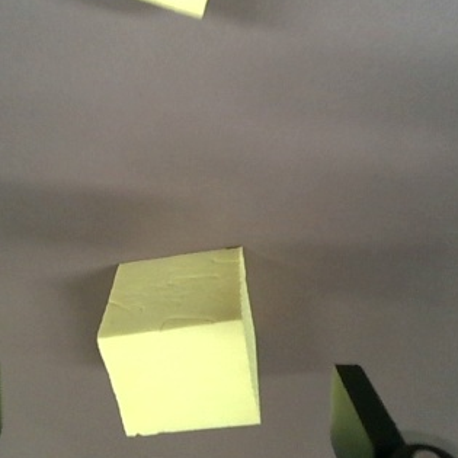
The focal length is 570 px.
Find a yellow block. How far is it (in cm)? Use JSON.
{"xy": [179, 340], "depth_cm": 23.8}
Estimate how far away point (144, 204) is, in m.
0.278
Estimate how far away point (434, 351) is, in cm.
30.7
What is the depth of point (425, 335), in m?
0.303
